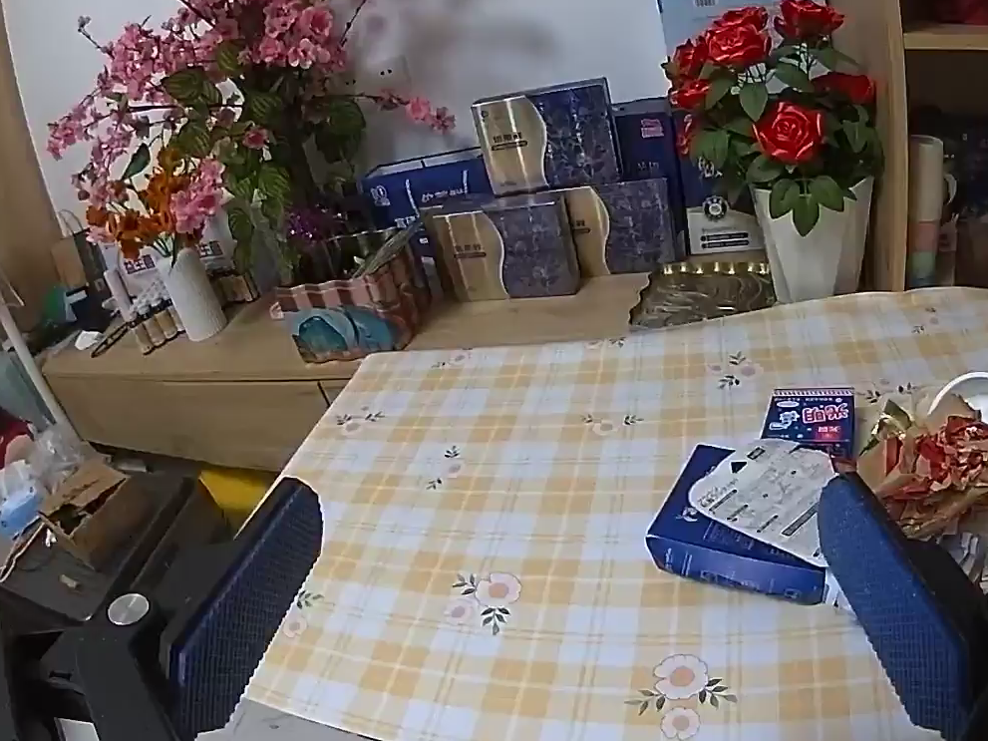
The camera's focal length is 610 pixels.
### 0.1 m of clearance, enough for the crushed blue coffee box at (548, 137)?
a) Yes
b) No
b

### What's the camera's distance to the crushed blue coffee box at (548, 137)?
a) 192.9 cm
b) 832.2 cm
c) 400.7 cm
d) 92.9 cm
d

